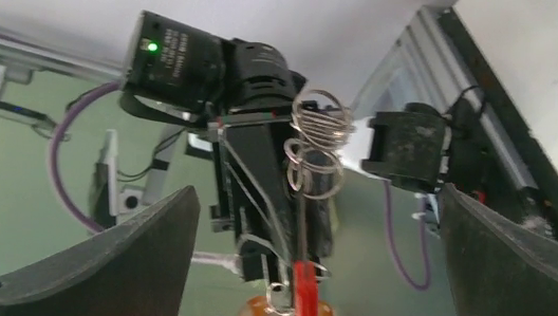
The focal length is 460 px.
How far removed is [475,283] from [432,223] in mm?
487

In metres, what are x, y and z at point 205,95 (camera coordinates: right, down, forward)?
(-0.047, -0.041, 0.303)

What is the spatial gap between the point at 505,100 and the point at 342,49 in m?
0.32

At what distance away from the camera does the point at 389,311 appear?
618 millimetres

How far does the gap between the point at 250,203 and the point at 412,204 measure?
1.360ft

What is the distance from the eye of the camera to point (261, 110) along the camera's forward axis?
25.5 centimetres

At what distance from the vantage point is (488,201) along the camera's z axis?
49.2 cm

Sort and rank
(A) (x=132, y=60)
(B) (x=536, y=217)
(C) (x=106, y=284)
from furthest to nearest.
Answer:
(B) (x=536, y=217) → (A) (x=132, y=60) → (C) (x=106, y=284)

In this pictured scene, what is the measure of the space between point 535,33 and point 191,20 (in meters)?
0.48

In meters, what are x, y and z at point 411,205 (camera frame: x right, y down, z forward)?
(0.185, 0.066, 0.623)

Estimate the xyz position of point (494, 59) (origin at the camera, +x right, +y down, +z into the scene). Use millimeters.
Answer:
(268, -122, 540)

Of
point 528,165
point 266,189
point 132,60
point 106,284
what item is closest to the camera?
point 106,284

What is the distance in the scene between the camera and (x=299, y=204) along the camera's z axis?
0.647 ft

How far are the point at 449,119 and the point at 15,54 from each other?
631 mm

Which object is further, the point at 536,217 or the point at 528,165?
the point at 528,165

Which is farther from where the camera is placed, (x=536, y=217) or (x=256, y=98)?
(x=536, y=217)

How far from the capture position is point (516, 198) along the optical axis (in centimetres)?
45.8

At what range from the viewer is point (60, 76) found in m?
0.74

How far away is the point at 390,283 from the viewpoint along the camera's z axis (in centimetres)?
62.8

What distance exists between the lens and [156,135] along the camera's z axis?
0.82 metres

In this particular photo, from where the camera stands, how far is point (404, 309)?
59.0 centimetres

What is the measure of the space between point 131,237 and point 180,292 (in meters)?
0.04
